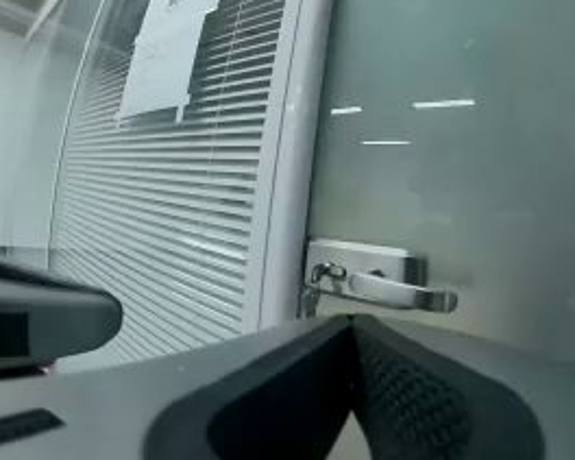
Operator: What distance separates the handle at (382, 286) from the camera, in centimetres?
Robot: 35.0
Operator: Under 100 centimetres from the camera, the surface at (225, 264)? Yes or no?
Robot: Yes.
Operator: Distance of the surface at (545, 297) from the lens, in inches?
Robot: 11.1
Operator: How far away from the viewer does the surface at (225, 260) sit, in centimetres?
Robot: 53.8
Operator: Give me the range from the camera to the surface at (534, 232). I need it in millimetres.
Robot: 288
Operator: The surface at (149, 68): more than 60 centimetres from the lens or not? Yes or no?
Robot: Yes.
